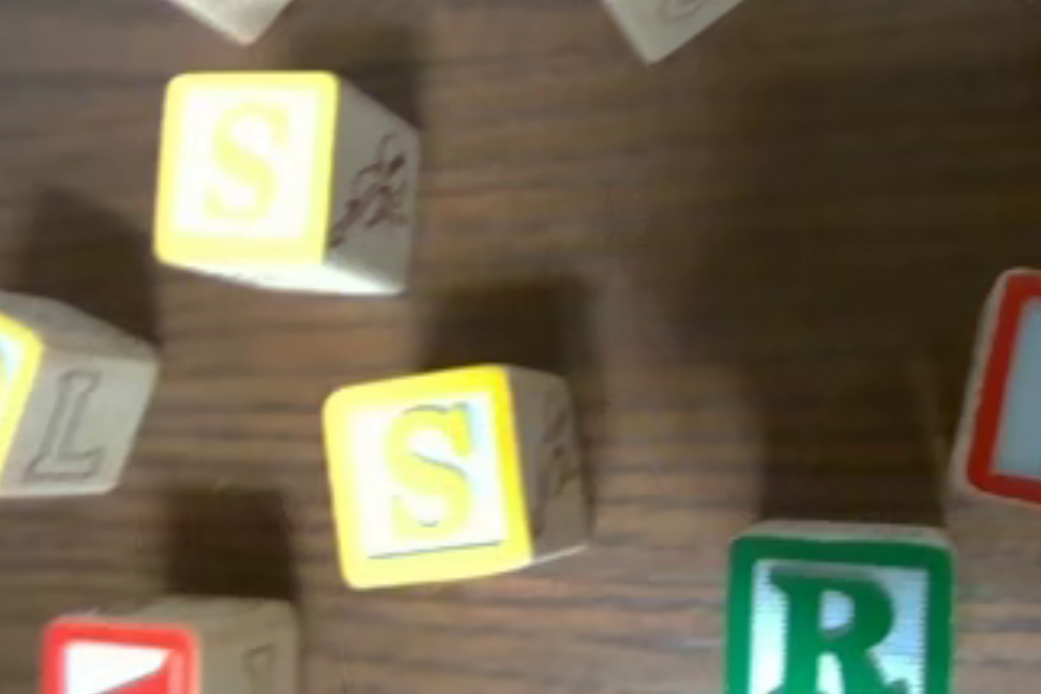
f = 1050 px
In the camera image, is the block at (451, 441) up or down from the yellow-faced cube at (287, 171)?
down
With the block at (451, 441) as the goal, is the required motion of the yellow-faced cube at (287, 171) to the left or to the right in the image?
right
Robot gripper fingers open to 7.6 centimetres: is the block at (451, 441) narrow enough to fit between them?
yes
